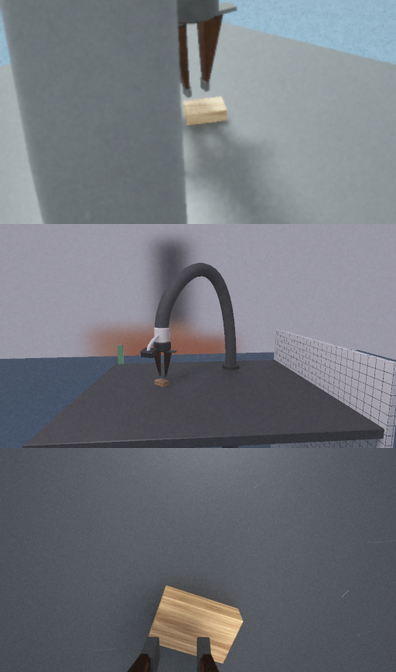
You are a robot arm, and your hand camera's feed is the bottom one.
Q: How far does the block sit to either side of the jaws?
A: 0.9 centimeters to the right
Q: What's the forward offset of the block from the fingertips along the tool axis?
A: Approximately 2.2 centimeters
